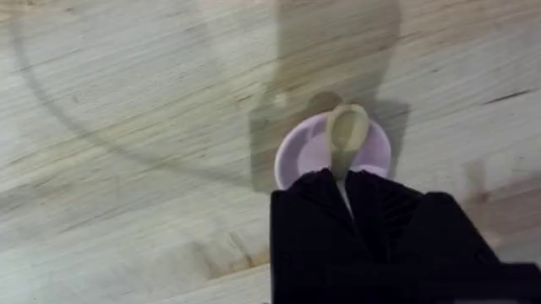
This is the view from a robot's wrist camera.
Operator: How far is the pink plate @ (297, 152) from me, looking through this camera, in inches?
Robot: 8.2 in
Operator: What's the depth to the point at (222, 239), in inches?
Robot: 9.7 in
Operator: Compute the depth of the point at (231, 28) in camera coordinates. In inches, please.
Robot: 6.8 in
